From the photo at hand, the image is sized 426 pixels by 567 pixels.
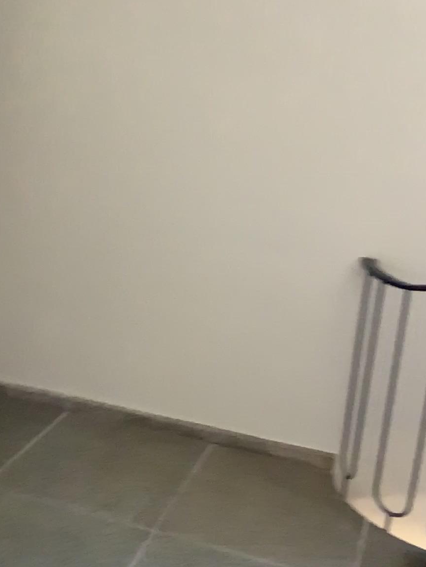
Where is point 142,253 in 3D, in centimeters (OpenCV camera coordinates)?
(-29, -12, 320)

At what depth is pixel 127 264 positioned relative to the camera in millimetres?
3227

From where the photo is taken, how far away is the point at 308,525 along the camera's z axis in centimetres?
278

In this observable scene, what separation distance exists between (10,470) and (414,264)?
170 cm

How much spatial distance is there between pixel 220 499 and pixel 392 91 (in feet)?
5.25

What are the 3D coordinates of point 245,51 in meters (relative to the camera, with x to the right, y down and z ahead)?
(0.12, -0.84, 2.86)

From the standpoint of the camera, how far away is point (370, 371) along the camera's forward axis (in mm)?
3021

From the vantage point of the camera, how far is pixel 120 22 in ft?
9.74

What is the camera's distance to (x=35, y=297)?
340cm

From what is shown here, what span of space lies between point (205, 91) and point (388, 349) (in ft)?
3.93

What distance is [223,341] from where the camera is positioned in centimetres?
319

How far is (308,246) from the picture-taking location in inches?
118

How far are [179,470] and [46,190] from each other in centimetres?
127

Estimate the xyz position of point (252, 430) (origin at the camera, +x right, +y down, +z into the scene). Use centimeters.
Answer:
(17, 61, 326)

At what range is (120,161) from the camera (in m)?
3.12

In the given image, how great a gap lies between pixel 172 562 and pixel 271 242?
124 cm

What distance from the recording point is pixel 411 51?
270 centimetres
